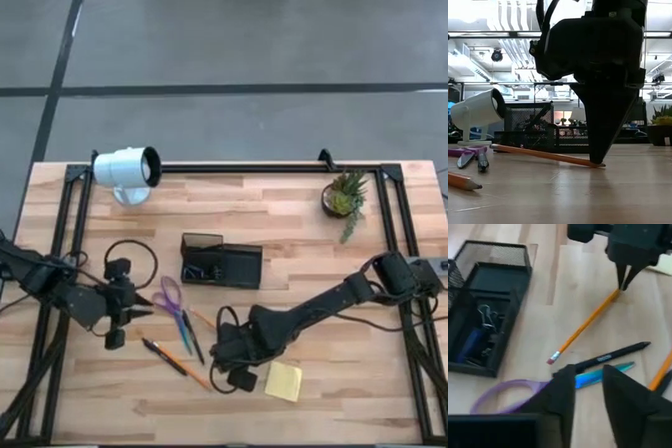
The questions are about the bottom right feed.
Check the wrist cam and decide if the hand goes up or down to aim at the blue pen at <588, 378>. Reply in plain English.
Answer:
That's a move down.
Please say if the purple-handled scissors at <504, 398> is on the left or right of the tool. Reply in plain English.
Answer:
Going by the photo, left.
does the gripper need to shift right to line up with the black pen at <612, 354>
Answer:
yes
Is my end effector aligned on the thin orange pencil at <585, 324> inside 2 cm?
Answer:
no
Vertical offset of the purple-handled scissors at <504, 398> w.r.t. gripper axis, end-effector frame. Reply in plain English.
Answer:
Around 9.9 cm down, I think.
